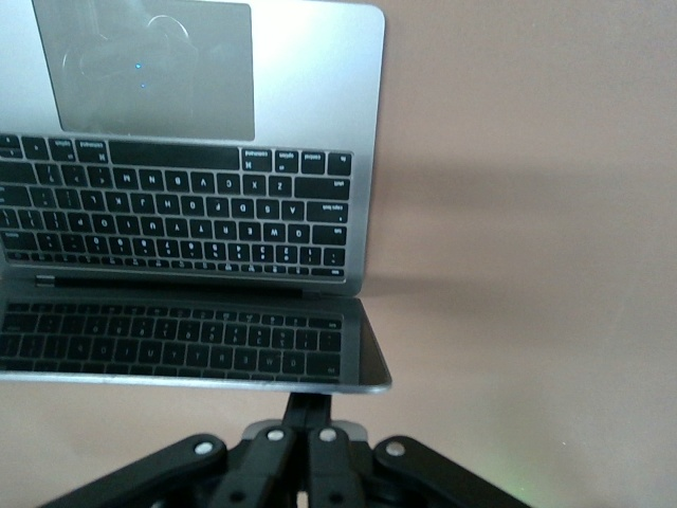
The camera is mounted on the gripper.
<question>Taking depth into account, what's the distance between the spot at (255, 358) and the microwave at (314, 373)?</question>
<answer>I can't answer that: there isn't a microwave in the photo.</answer>
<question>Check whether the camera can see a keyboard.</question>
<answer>Yes.</answer>
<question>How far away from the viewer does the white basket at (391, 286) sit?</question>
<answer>I can't find the white basket in this picture.</answer>
